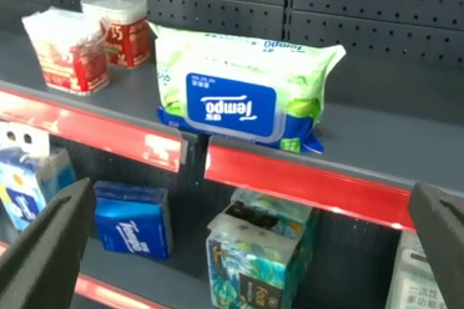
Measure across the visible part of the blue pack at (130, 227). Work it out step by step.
True span ≈ 13.2 cm
Edges: (127, 253), (136, 186)
Apparent span = √((136 − 127)² + (253 − 186)²) = 68 px
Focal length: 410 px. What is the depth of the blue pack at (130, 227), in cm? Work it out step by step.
Distance from the camera = focal length × true span / apparent span = 410 × 13.2 / 68 = 79.6 cm
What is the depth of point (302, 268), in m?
0.70
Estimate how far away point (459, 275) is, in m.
0.10
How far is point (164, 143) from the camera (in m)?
0.45
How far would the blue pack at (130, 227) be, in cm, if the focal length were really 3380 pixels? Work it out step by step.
Distance from the camera = focal length × true span / apparent span = 3380 × 13.2 / 68 = 656.1 cm
